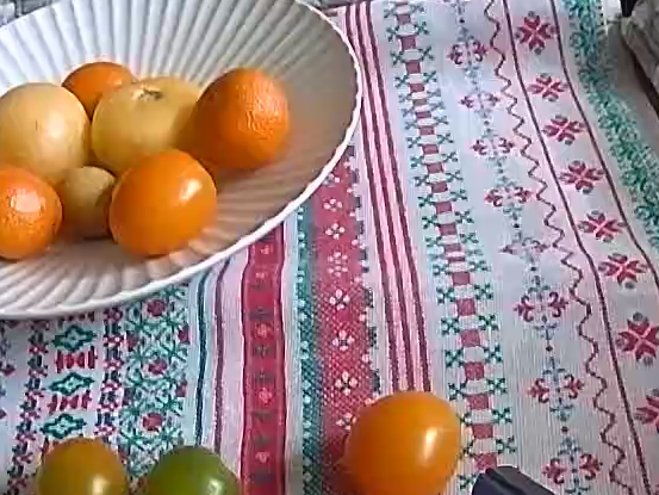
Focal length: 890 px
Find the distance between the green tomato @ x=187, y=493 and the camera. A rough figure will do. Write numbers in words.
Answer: Twenty-five centimetres
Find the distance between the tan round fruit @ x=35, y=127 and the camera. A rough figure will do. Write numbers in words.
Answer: Thirty-four centimetres
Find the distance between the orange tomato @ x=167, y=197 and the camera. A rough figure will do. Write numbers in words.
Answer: Twenty-nine centimetres
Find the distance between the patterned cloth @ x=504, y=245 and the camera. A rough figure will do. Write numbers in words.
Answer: Thirty centimetres
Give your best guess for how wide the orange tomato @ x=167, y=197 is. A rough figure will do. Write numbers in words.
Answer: Four centimetres
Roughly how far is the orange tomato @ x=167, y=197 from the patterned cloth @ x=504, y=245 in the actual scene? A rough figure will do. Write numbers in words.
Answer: Twelve centimetres
